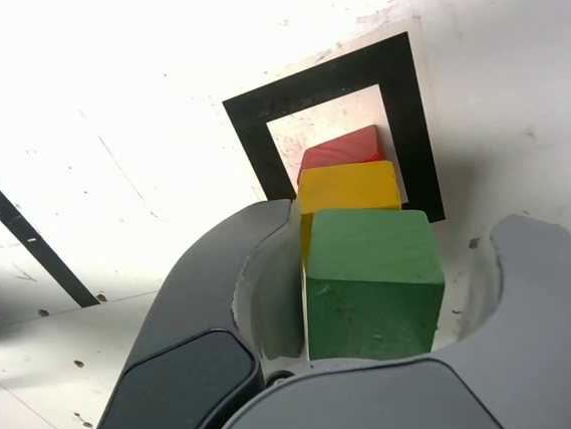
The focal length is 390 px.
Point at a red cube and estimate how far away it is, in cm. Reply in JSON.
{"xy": [356, 147], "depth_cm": 19.3}
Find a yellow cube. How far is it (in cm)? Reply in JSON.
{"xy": [354, 185], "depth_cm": 16.1}
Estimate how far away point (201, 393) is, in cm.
6.4
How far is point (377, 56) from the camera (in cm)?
18.5
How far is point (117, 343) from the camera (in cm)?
34.2
